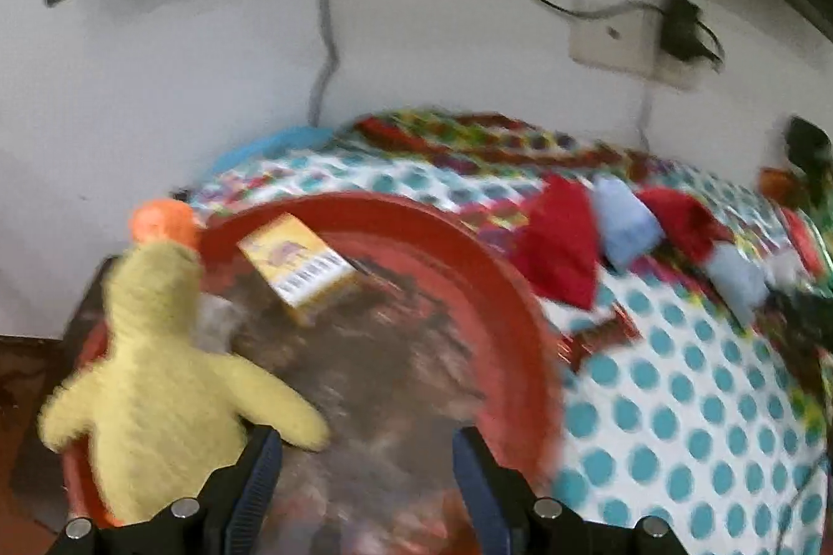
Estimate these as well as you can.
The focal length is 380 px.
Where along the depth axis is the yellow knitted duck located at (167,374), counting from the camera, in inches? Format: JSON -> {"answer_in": 7.0}
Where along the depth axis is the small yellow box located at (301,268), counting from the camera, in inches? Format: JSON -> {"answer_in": 10.3}
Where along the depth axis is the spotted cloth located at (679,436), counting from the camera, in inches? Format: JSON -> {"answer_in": 7.2}
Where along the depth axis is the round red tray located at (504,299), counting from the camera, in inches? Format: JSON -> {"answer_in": 9.3}
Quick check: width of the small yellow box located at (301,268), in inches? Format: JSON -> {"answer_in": 2.1}
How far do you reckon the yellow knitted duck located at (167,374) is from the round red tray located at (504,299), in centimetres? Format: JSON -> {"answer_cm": 20.5}
